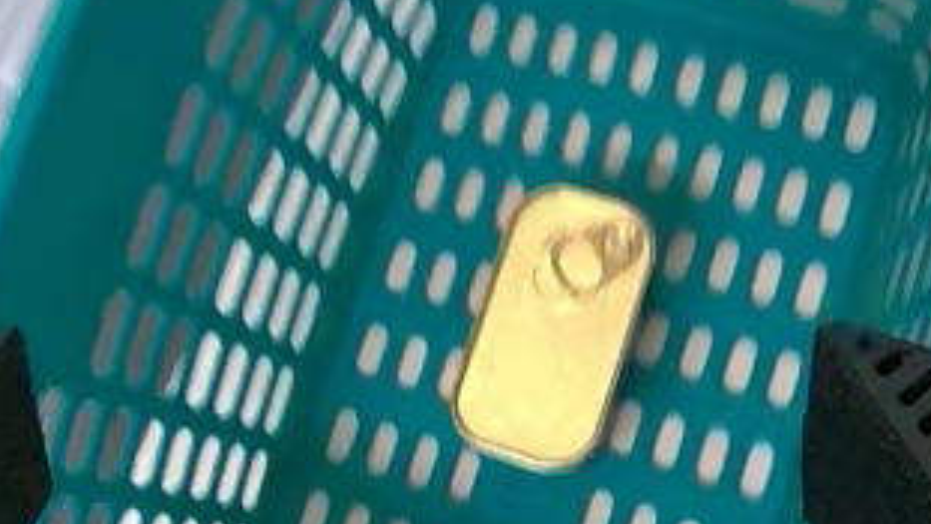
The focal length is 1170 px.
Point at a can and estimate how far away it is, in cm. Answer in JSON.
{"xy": [555, 333], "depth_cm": 43.1}
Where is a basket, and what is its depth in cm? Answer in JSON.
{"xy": [16, 232], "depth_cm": 30.5}
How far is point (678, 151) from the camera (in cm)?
48.6
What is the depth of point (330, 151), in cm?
45.1
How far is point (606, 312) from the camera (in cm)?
42.9
